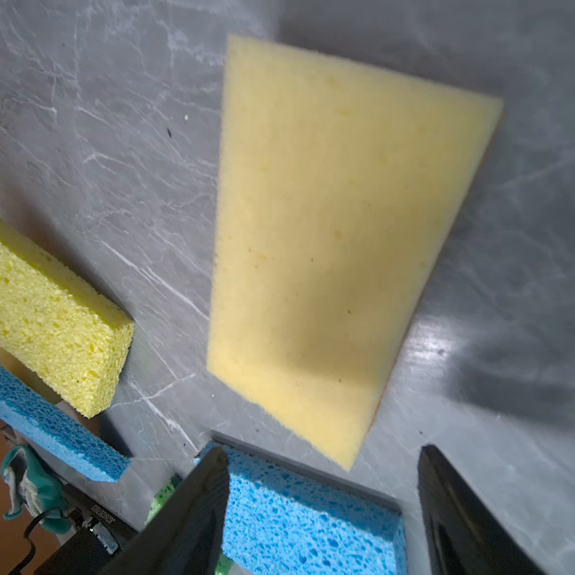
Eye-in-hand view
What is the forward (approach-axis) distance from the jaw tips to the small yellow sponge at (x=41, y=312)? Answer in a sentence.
To be level with the small yellow sponge at (x=41, y=312), the gripper must still advance 11.1 cm.
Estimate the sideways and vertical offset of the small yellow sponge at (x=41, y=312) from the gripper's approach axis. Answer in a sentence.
The alignment correction needed for the small yellow sponge at (x=41, y=312) in the tool frame is 17.4 cm left and 2.1 cm down.
